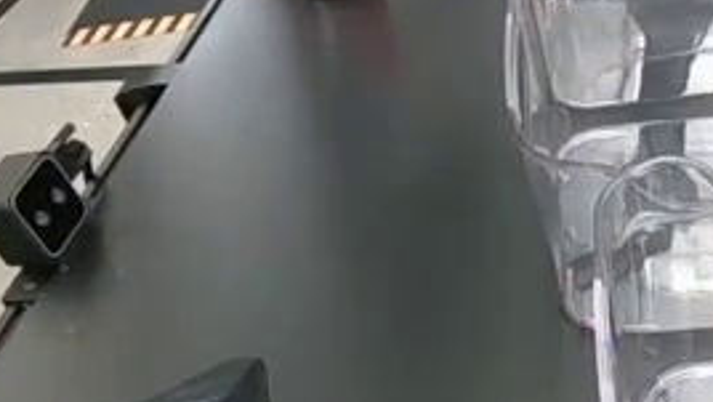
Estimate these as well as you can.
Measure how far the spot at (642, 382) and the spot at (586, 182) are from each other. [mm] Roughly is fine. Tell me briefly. Around 99 millimetres, point to point.
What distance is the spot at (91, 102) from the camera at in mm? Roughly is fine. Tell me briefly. Around 2354 millimetres.
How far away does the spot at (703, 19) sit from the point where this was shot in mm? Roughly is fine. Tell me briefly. I'd say 523 millimetres.
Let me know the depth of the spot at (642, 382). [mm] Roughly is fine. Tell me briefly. 339 millimetres or so.
